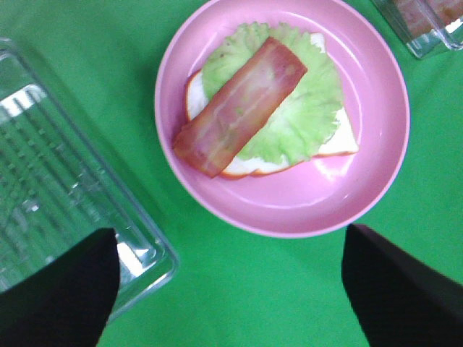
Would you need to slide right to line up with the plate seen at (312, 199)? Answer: yep
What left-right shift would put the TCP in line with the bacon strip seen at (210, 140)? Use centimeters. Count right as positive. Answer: -1.3
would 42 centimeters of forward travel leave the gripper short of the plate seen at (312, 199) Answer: nope
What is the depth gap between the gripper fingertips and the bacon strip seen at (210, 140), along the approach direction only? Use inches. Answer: 6.3
